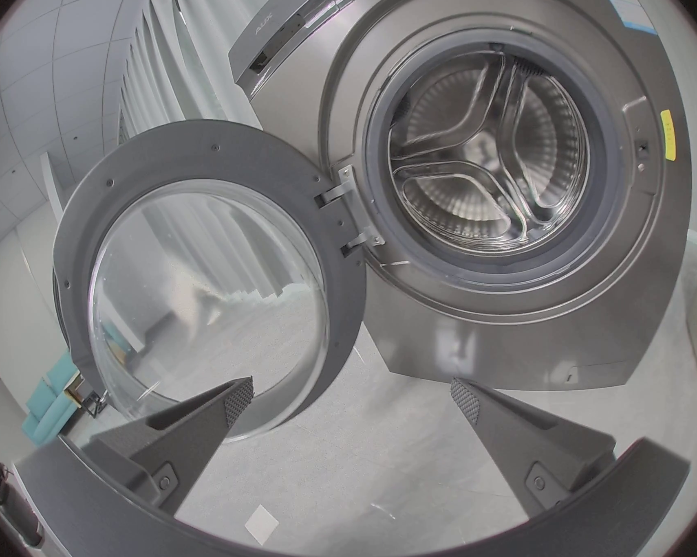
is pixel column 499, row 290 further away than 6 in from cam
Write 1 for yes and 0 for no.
1
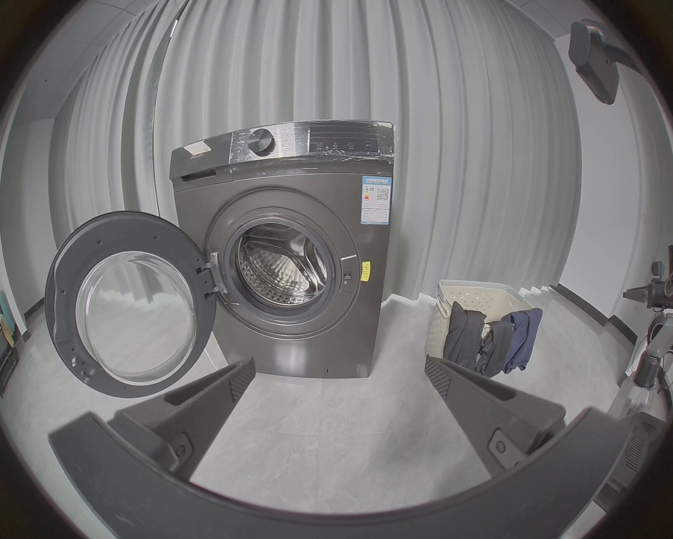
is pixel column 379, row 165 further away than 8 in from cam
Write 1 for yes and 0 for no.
1
